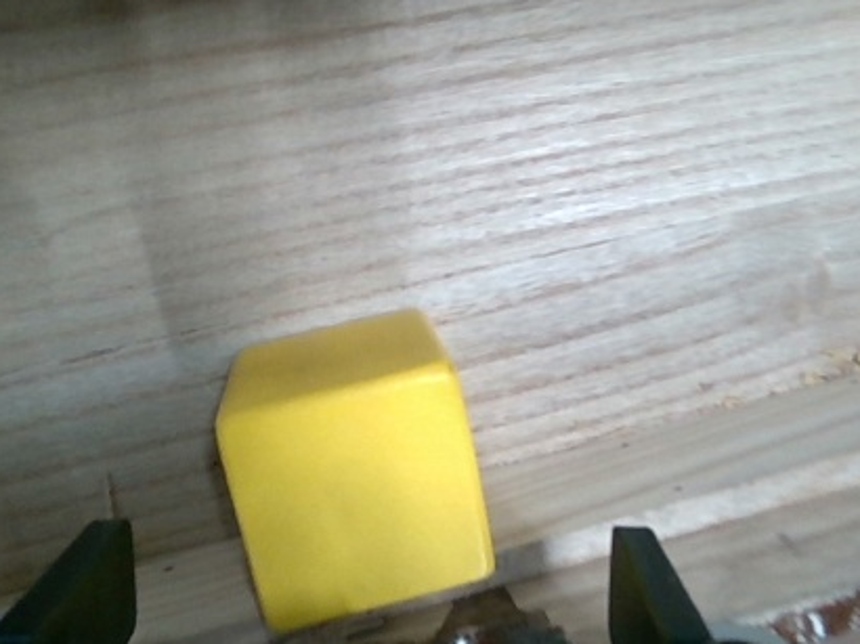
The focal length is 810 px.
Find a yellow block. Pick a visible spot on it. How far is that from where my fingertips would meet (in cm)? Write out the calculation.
Where the fingertips would meet: at (379, 546), depth: about 16.4 cm
Yellow block: at (347, 445), depth: about 16.9 cm
Ahead = object depth - fingertip depth = 16.9 - 16.4 = 0.5 cm
Right of the fingertips: about -0.7 cm
Down from the fingertips: about -1.9 cm
Total distance = sqrt(ahead^2 + right^2 + down^2) = sqrt(0.5^2 + (-0.7)^2 + (-1.9)^2) = 2.1 cm
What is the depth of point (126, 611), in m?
0.148
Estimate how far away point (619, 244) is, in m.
0.222
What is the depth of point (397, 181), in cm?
21.0
